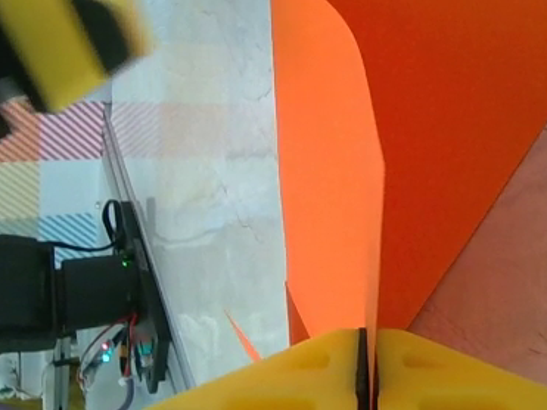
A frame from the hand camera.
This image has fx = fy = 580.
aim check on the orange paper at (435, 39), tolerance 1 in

No.

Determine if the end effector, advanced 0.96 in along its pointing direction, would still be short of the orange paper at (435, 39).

Yes.

